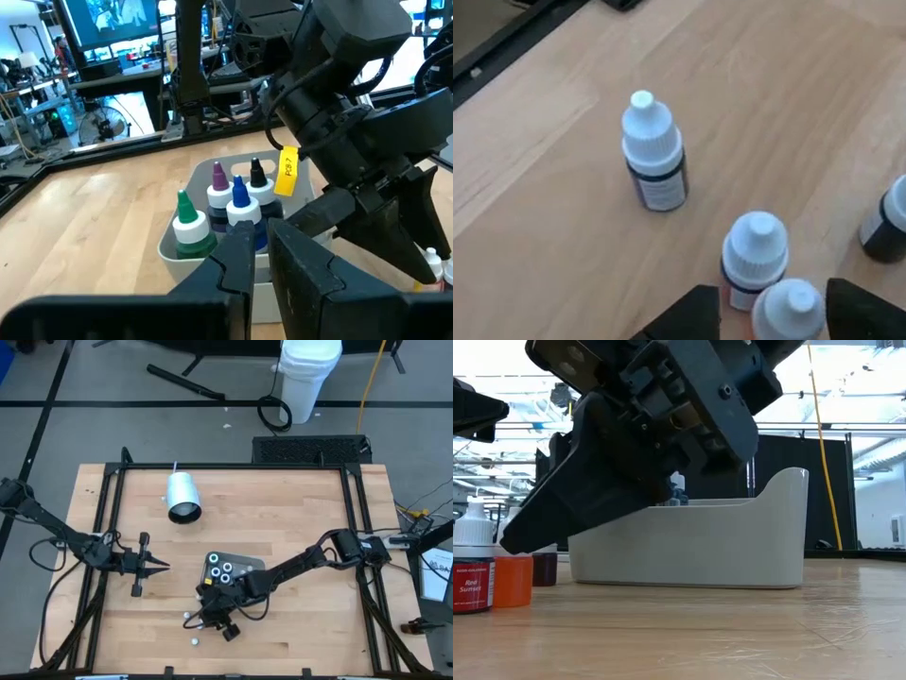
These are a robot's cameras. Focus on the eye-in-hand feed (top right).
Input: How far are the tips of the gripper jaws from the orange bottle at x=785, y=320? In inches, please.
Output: 0.5 in
